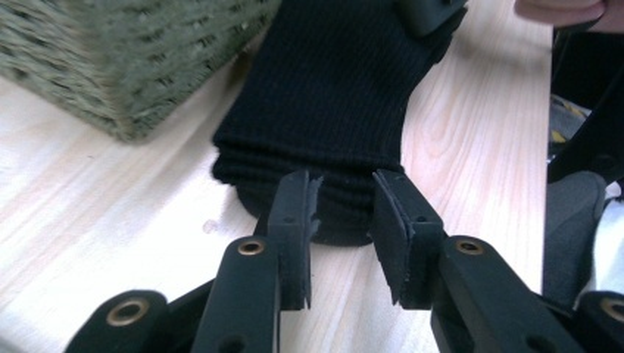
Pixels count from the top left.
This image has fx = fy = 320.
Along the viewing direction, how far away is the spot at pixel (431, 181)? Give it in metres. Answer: 0.174 m
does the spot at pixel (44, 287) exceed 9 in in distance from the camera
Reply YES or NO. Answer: NO
